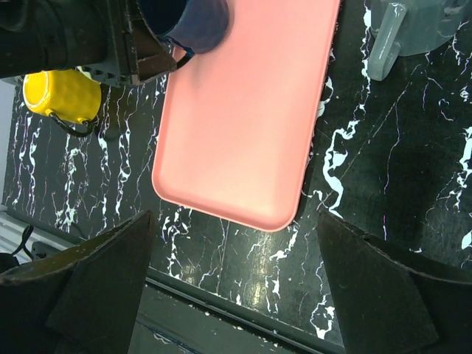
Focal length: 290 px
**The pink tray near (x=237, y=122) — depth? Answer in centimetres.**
~37.1 cm.

